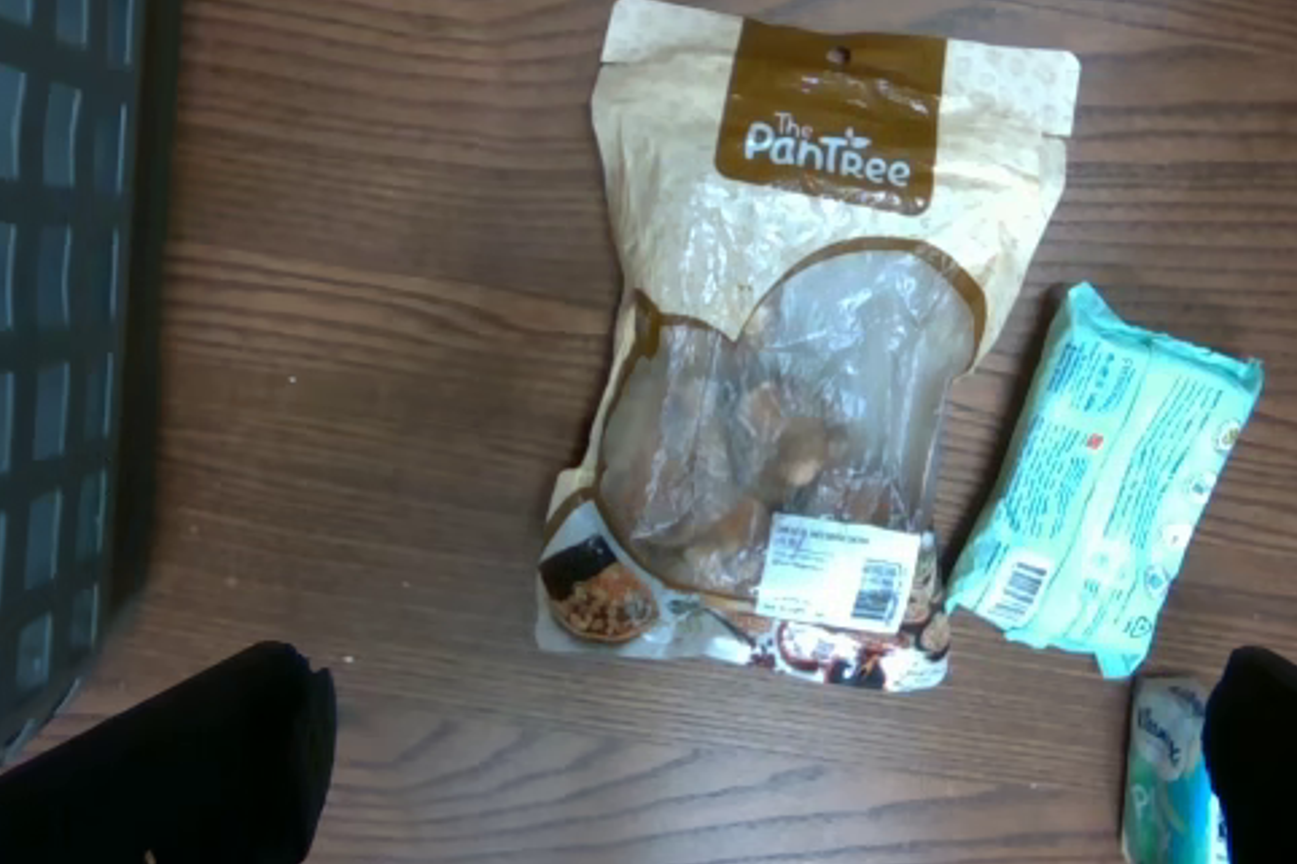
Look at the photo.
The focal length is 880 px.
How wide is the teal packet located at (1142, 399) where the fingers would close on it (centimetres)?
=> ~7.1 centimetres
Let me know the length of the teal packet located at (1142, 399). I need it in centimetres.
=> ~11.7 centimetres
